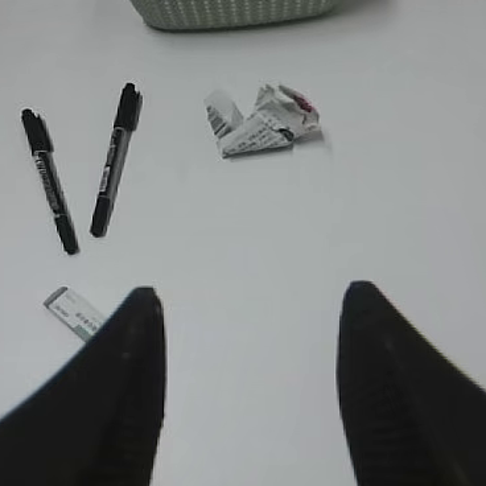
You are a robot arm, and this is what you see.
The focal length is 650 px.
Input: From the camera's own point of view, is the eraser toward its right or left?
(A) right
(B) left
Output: B
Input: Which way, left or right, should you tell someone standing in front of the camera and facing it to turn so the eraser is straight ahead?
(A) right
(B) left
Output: A
